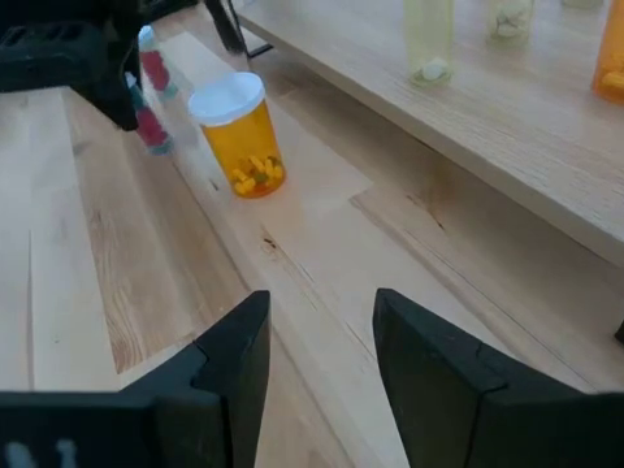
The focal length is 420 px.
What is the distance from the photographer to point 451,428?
0.067 metres

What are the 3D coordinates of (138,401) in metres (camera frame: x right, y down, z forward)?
(-0.014, 0.014, 0.033)

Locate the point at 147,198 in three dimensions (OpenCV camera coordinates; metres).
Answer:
(-0.122, -0.027, 0.305)

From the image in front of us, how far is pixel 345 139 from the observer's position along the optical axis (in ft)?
0.988

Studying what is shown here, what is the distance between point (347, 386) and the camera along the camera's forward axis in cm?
18.0

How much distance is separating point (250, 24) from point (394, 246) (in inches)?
10.62

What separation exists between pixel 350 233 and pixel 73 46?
0.174m

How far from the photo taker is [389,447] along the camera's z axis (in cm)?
16.0

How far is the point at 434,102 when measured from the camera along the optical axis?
22.9 cm

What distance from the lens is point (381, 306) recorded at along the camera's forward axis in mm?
98

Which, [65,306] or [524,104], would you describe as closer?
[524,104]

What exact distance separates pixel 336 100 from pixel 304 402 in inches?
9.48

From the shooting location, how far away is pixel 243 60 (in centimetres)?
43.6

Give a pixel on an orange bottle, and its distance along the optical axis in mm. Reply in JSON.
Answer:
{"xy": [242, 134], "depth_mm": 243}

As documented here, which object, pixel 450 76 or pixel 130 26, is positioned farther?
pixel 130 26

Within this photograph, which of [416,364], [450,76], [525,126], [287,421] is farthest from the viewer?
[450,76]

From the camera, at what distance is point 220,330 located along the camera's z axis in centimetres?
7.8

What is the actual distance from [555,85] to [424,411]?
7.82 inches
